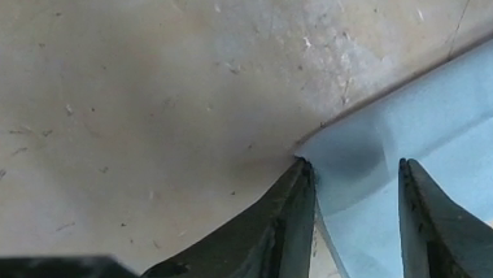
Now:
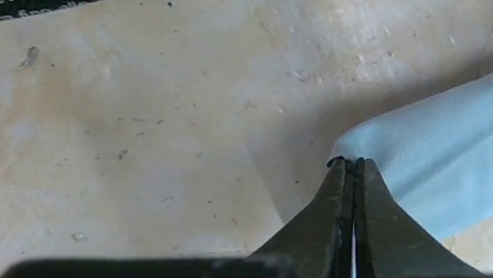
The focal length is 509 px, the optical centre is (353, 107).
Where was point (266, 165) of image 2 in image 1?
[193, 177]
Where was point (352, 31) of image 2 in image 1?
[297, 8]
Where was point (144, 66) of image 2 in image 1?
[18, 63]
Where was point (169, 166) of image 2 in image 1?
[65, 187]
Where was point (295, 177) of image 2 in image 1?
[230, 188]
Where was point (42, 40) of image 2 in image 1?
out of view
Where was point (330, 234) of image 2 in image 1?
on the gripper
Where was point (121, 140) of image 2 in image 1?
out of view
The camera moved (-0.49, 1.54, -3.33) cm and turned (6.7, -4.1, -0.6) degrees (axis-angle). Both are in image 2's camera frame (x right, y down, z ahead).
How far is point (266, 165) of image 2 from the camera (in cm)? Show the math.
Same point in image 1: (193, 177)
Lens distortion: small
With the camera's turn undone = (193, 177) rotated by (-6.7, 4.1, 0.6) degrees = (228, 235)
Shift in y = 235 − 165 = 70 px
Pixels from centre = 235 − 107 = 128 px
Depth = (focal length × move down − pixels from centre × move ahead) ÷ shift = (509 × 1.54 − 128 × (-3.33)) ÷ 70 = (783.86 − (-426.24)) ÷ 70 = 1210.1 ÷ 70 = 17.3 cm
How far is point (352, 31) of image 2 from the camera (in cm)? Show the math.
Same point in image 1: (297, 8)
Lens distortion: small
With the camera's turn undone = (297, 8) rotated by (-6.7, 4.1, 0.6) degrees = (335, 69)
Shift in y = 69 − 31 = 38 px
Pixels from centre = 69 − 107 = -38 px
Depth = (focal length × move down − pixels from centre × move ahead) ÷ shift = (509 × 1.54 − (-38) × (-3.33)) ÷ 38 = (783.86 − 126.54) ÷ 38 = 657.32 ÷ 38 = 17.3 cm
